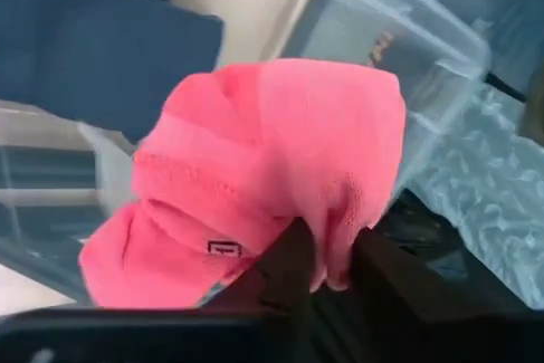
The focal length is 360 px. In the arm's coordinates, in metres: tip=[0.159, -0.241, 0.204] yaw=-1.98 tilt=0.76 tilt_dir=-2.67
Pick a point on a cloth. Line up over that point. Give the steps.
Cloth: pixel (92, 46)
Going straight down, the gripper lands at: (138, 32)
Gap right in the picture ≈ -0.026 m
Gap up in the picture ≈ -0.004 m
Picture right, in the arm's axes = (cos(yaw), sin(yaw)) = (cos(-1.98), sin(-1.98)) = (-0.398, -0.917)
Picture up, in the arm's axes = (-sin(yaw), cos(yaw)) = (0.917, -0.398)
Move = gap right × picture right + gap up × picture up = -0.026 × (-0.398, -0.917) + (-0.004) × (0.917, -0.398) = (0.007, 0.025) m
New position = tip + move = (0.159, -0.241) + (0.007, 0.025) = (0.166, -0.216) m
Length of the move = √(0.007² + 0.025²) = 0.026 m
Lined up already (within 0.02 m)? 0.026 ≥ 0.02, so no
